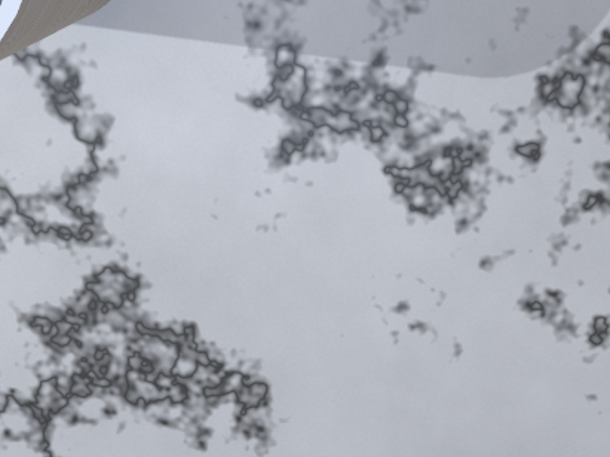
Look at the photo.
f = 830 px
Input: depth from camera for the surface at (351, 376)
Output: The depth is 28.6 centimetres.
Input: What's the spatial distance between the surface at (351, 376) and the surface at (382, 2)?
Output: My estimate is 12.4 centimetres.
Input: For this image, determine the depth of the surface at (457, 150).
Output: 26.2 centimetres, roughly.
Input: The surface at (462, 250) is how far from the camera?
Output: 27.1 centimetres or so.
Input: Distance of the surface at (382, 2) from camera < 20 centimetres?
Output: no
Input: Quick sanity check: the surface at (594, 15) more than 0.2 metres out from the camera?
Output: yes
